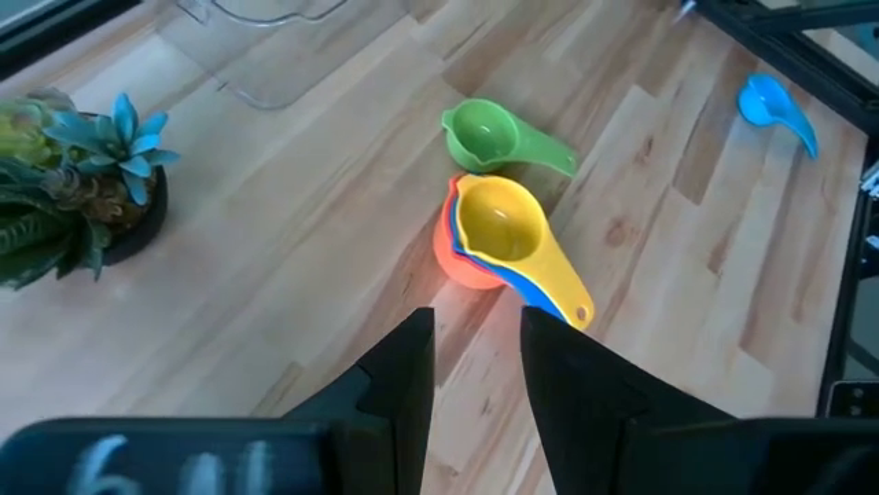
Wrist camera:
**Question:** relative position of the small potted succulent wrt fingertips in gripper coords
**Answer:** 19.9 centimetres to the left, then 1.0 centimetres up, then 13.3 centimetres forward

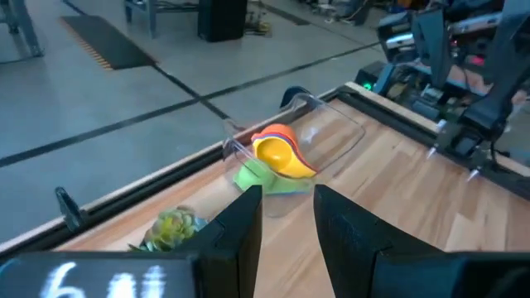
**Question:** relative position of the small potted succulent wrt fingertips in gripper coords
**Answer:** 11.6 centimetres to the left, then 13.4 centimetres down, then 17.0 centimetres forward

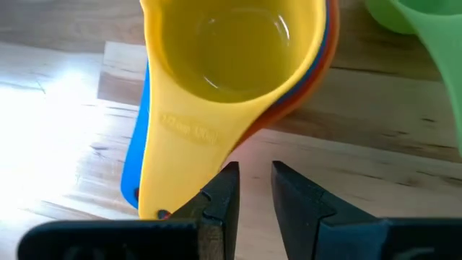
**Question:** relative position of the yellow measuring cup located at (233, 48) wrt fingertips in gripper coords
**Answer:** 1.2 centimetres to the left, then 5.3 centimetres up, then 3.6 centimetres forward

